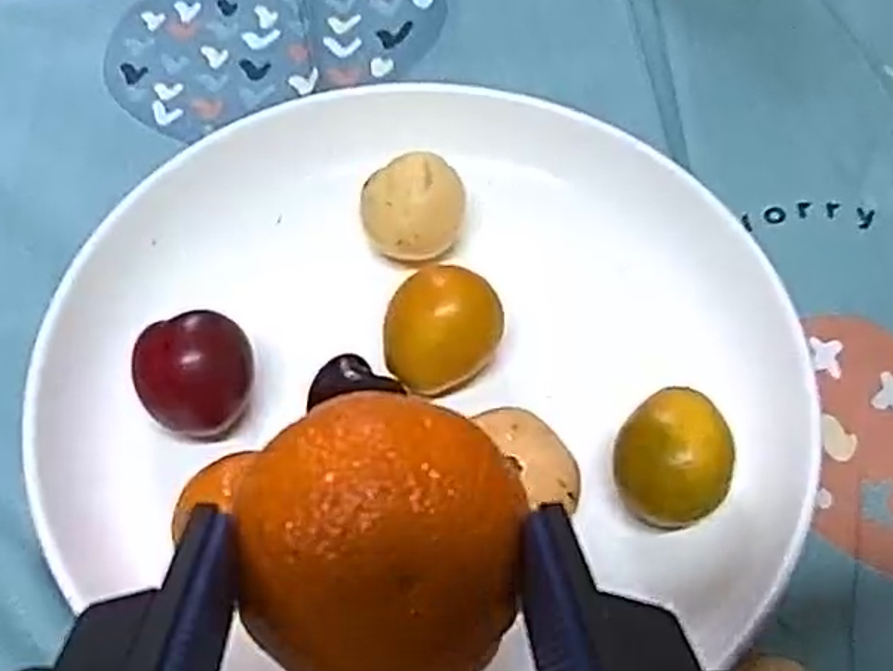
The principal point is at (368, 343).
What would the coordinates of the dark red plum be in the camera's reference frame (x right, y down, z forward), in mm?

(-55, 23, 275)

